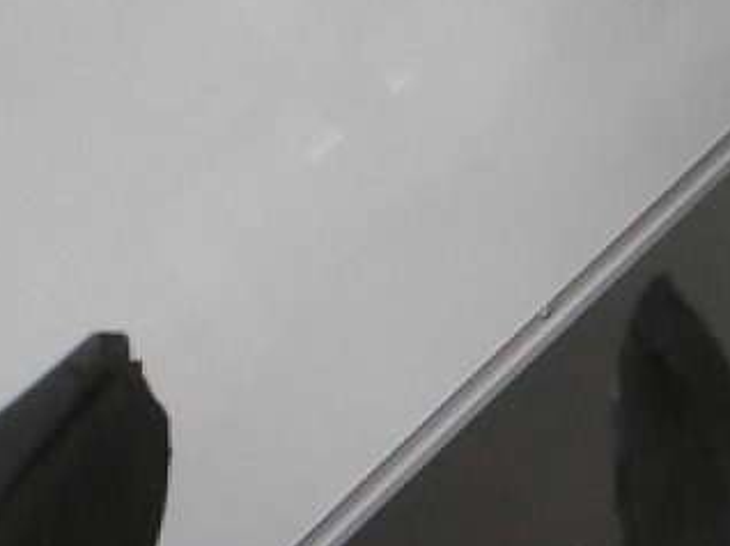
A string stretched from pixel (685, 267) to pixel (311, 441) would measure 0.818 meters.
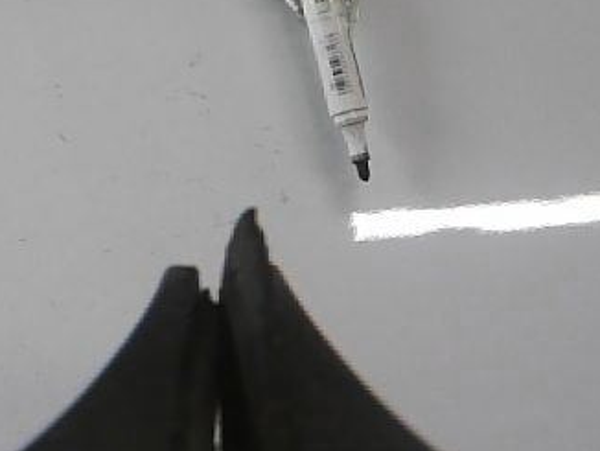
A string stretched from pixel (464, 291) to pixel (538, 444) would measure 0.059 meters.
